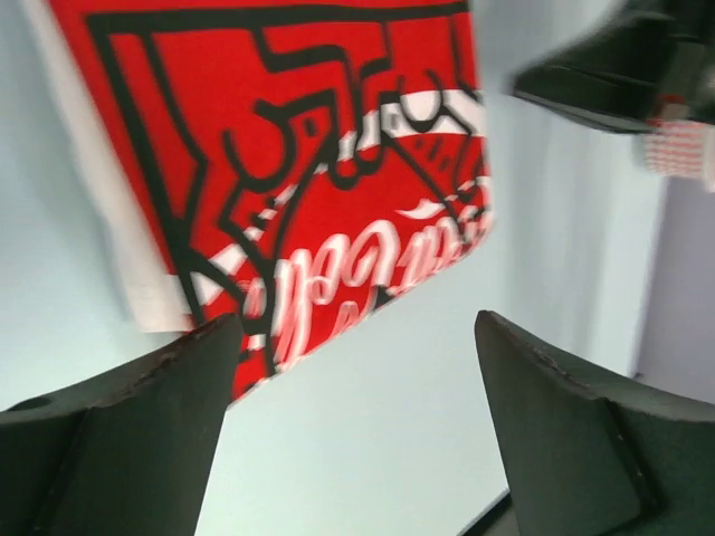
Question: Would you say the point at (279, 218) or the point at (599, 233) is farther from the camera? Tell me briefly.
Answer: Farther: the point at (599, 233)

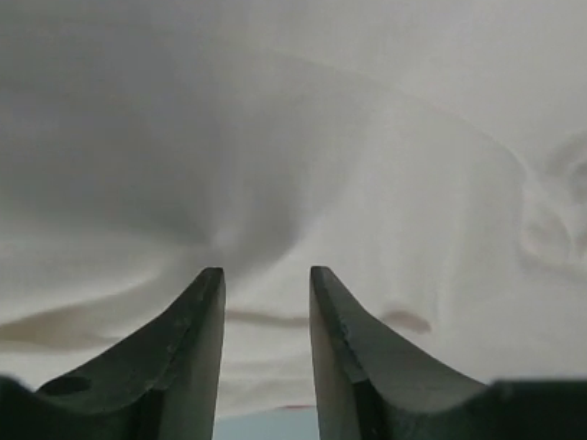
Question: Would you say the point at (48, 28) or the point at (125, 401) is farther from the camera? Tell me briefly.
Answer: Farther: the point at (48, 28)

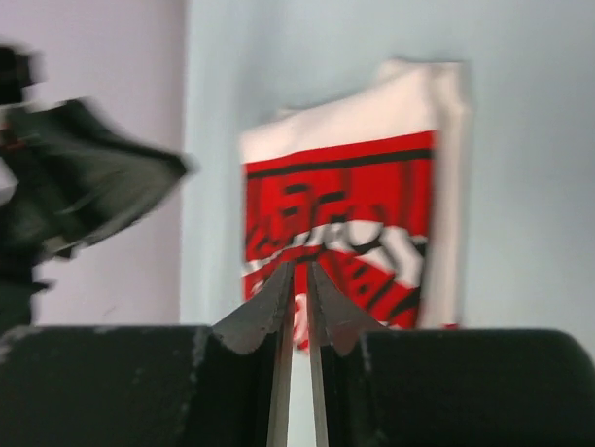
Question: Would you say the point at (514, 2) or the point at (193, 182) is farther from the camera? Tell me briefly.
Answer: Farther: the point at (193, 182)

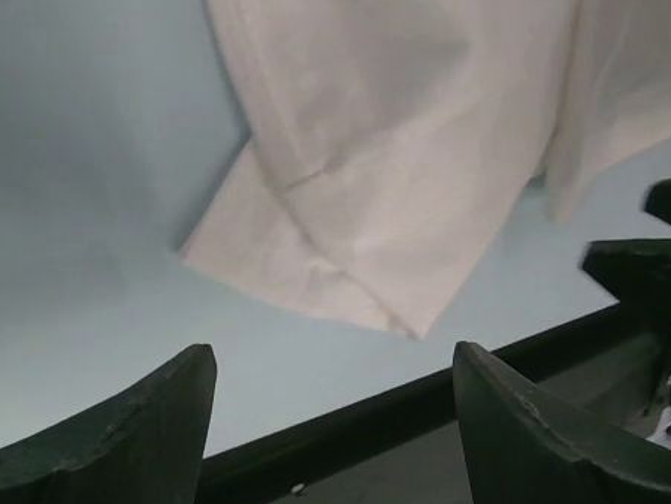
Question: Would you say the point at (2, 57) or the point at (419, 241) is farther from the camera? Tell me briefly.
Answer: Farther: the point at (419, 241)

